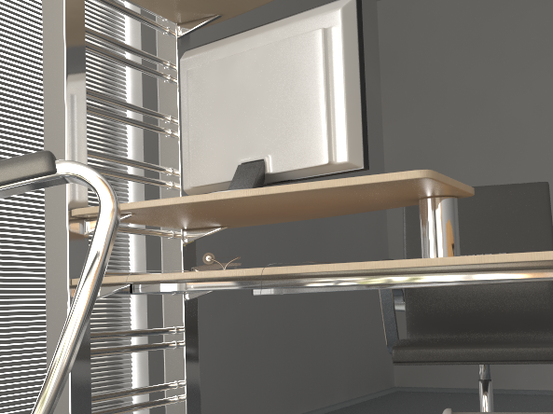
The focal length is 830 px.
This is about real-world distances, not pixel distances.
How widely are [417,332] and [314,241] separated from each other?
2.37m

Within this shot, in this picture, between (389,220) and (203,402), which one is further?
(389,220)

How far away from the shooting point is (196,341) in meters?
2.29

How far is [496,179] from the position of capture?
6.00 m

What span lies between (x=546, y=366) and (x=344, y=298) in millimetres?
1489

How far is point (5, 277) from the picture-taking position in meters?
2.91

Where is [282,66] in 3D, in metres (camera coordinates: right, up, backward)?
(0.01, 0.31, -1.83)

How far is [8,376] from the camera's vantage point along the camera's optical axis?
2.87 metres

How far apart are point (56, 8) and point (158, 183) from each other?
21.3 inches

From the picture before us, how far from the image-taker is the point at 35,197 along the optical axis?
308cm

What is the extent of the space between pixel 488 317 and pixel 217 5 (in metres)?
1.34

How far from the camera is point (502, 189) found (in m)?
2.87

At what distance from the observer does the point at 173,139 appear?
2320 millimetres

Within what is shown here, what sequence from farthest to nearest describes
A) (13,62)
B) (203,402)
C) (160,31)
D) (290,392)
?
1. (290,392)
2. (203,402)
3. (13,62)
4. (160,31)

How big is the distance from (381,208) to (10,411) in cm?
167

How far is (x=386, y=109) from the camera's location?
6.43 metres

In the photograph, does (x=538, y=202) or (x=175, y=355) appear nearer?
(x=175, y=355)

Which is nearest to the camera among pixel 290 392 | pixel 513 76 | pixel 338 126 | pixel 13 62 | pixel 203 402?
pixel 338 126

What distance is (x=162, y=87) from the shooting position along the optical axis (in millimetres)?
2353

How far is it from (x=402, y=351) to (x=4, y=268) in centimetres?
146

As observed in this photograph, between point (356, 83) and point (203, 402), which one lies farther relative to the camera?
point (203, 402)

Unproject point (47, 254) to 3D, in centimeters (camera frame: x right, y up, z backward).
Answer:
(-53, -11, -189)

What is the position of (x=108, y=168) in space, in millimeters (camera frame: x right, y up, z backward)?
(-715, 165, -3492)
